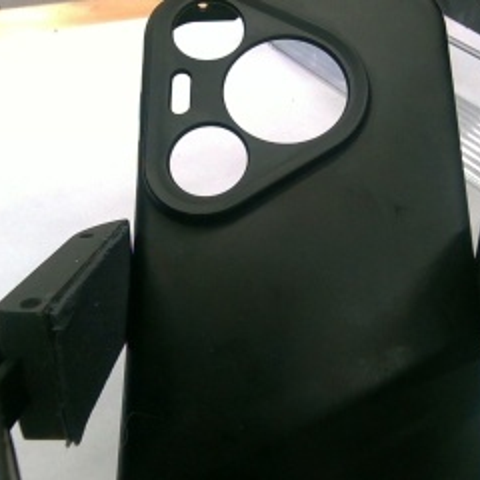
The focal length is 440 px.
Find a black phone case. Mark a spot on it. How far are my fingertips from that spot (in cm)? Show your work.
Where the fingertips would meet: pixel (296, 247), depth ≈ 11.2 cm
Black phone case: pixel (307, 367), depth ≈ 8.5 cm
Forward = object depth - fingertip depth = 8.5 - 11.2 = -2.7 cm
Right of the fingertips ≈ 0.0 cm
Down from the fingertips ≈ 2.3 cm
Distance = √(forward² + right² + down²) = √((-2.7)² + 0.0² + 2.3²) = 3.5 cm
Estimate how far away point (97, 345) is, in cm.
7.5
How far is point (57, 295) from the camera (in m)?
0.066
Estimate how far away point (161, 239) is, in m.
0.092
